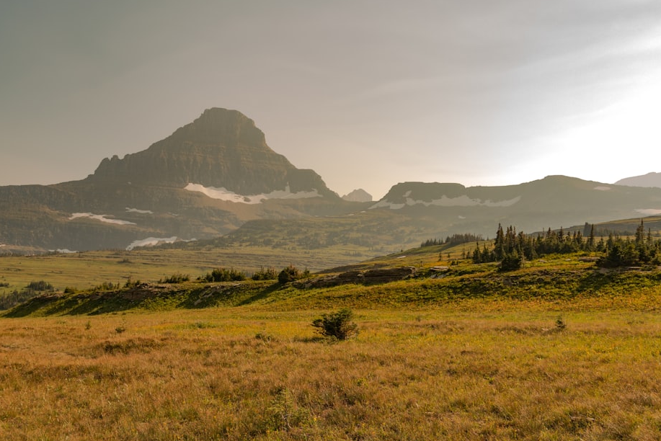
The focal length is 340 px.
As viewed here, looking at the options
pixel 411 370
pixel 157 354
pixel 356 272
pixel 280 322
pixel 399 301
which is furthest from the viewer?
pixel 356 272

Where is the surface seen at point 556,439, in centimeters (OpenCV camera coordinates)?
(538, 523, 820)

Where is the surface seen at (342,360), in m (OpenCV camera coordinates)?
(0.52, 6.56, 15.88)

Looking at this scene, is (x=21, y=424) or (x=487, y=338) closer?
(x=21, y=424)

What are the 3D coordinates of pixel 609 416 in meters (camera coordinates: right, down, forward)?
(7.13, 5.06, 8.85)

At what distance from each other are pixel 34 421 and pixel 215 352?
8.56 meters

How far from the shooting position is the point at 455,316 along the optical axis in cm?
3226

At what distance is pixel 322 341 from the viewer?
68.2 ft

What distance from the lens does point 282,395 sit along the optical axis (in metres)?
11.3

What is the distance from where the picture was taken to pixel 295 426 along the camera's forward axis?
9728 mm

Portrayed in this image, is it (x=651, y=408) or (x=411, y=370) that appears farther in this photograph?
(x=411, y=370)

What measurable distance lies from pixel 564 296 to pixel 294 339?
30384 millimetres

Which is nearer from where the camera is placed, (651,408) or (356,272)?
(651,408)

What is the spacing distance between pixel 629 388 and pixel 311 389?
33.0 ft

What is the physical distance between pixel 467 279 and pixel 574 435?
39.6m

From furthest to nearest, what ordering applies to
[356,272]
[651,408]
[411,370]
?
[356,272] → [411,370] → [651,408]

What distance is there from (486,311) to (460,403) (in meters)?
27.3

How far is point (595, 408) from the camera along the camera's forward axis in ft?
31.0

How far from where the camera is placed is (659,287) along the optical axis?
114ft

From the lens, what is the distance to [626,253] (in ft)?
138

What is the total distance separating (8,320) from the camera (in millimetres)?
47004

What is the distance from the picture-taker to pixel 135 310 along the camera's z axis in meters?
54.2

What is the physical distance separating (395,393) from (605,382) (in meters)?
6.92
